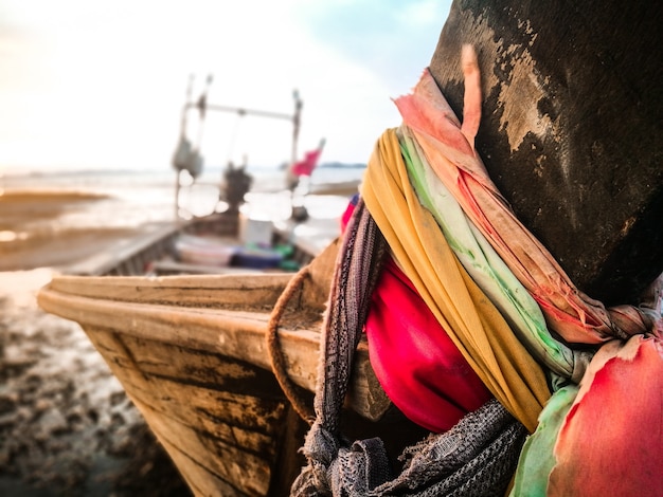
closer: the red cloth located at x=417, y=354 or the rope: red cloth
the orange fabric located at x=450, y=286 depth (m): 0.656
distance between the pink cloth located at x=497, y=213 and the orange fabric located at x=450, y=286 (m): 0.109
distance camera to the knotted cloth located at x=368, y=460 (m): 0.689
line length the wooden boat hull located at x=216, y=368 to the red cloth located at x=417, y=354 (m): 0.538
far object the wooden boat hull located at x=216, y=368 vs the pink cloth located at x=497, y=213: wooden boat hull
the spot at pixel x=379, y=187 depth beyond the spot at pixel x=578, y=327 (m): 0.136
